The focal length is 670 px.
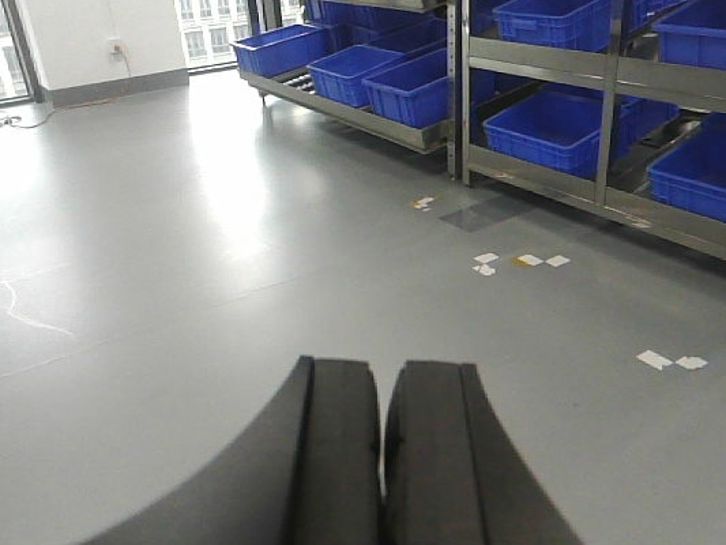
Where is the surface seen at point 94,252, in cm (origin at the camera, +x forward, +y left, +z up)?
(228.1, 90.8, 6.7)

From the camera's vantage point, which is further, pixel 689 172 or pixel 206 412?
pixel 689 172

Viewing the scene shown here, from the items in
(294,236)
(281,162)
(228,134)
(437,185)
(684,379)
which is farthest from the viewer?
(228,134)

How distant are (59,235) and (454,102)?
1.515 metres

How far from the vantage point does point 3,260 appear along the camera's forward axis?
7.408 ft

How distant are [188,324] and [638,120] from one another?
5.217 ft

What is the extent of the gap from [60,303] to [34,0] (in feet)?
8.775

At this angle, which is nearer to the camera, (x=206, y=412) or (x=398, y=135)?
(x=206, y=412)

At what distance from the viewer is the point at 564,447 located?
1.348 m

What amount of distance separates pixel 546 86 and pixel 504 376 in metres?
1.377

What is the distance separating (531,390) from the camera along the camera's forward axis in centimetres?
150.5

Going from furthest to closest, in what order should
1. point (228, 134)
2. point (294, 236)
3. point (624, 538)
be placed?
point (228, 134), point (294, 236), point (624, 538)

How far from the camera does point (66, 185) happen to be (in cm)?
286.0

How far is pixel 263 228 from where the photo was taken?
2375 millimetres

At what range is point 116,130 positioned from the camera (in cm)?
358.0

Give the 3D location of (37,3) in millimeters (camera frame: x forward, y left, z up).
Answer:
(3859, 1870, 1548)

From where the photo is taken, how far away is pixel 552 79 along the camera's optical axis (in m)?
2.059

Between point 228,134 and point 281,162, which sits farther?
point 228,134

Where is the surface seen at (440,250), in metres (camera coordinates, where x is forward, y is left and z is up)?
(2.135, -0.246, 0.072)

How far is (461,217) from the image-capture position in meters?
2.346

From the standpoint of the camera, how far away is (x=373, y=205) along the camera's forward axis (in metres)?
2.500

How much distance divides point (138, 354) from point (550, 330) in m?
1.056

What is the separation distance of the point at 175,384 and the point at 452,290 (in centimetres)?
79.5
